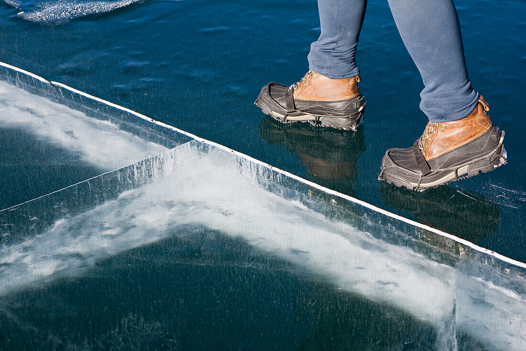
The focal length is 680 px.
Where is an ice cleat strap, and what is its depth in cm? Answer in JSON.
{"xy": [421, 160], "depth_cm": 150.9}
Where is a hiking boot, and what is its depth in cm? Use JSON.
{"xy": [447, 152], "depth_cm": 149.1}
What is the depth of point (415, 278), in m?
1.303
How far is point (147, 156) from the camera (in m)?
1.633
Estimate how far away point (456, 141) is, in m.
1.482
